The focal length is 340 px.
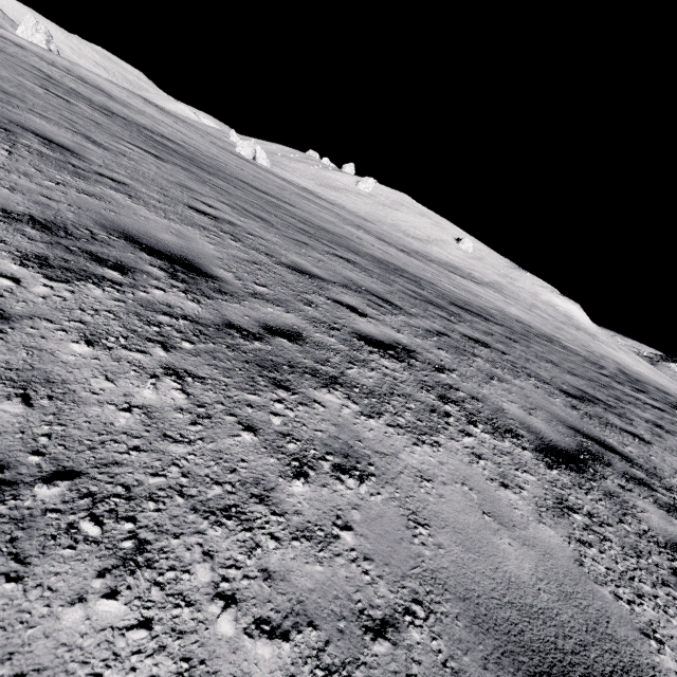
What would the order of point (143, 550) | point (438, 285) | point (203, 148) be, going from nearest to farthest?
1. point (143, 550)
2. point (438, 285)
3. point (203, 148)

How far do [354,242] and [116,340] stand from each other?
15.2 meters

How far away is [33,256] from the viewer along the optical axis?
2135 millimetres

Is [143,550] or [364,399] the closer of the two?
[143,550]

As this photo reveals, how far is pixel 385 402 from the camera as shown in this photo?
2.65 metres

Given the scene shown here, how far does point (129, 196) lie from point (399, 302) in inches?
196

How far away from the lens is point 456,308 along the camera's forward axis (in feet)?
36.8

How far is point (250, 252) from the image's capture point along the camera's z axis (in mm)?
4941

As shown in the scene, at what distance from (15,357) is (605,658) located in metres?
2.80

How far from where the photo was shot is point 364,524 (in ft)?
4.88

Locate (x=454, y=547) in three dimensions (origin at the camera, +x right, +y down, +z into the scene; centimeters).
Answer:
(55, 100, 162)

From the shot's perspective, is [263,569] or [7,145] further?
[7,145]

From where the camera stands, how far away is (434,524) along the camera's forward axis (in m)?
1.70

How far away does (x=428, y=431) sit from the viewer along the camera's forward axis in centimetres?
257

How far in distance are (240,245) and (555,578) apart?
491 cm

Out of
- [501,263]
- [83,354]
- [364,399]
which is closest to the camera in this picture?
[83,354]

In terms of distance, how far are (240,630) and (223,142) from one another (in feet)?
209

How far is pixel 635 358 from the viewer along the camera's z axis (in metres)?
66.6

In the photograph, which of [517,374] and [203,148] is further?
[203,148]

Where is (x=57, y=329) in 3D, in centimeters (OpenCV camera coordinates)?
(-138, -4, 166)

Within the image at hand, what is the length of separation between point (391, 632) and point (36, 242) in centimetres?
301

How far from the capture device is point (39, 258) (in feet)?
7.04

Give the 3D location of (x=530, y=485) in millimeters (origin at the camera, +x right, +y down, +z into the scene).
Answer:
(1457, 1112, 2568)
